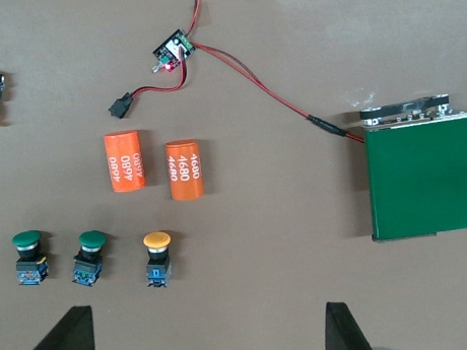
Operator: If someone looks at this photo as it is, which side, right or left, should they search for the green-capped button at <92, 240>?
Robot: left
Operator: Suppose wrapping paper unrolled sideways across the frame reached the orange cylinder at <183, 152> first and the green-capped button at <92, 240> second. Which edge, left or right, did it start at?
Robot: right
Operator: If you crop this photo from the bottom edge upward, is the orange cylinder at <183, 152> the last of the two to be cut away, compared with the green-capped button at <92, 240>?
Robot: yes
